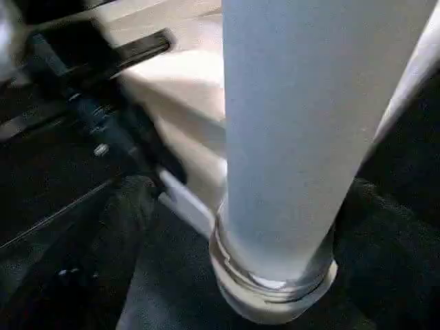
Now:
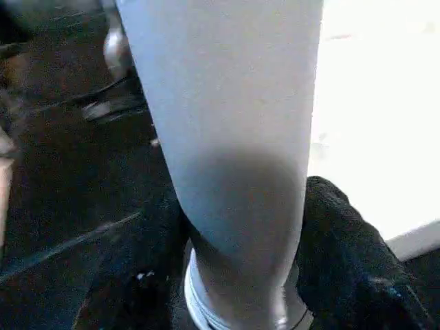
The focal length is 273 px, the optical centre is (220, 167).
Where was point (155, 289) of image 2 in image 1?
on the gripper
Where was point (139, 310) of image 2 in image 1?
on the gripper
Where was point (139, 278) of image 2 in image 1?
on the gripper
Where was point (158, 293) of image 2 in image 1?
on the gripper
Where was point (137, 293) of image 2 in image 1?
on the gripper
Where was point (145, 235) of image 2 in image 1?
on the gripper
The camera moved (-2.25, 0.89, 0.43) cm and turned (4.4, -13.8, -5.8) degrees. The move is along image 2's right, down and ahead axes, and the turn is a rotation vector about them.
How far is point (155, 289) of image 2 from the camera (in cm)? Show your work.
Match in image 1: it moves with the camera, so can't triangulate
Depth by eye ~ 6.6 cm
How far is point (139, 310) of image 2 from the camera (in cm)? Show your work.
Match in image 1: it moves with the camera, so can't triangulate
Depth by eye ~ 6.2 cm
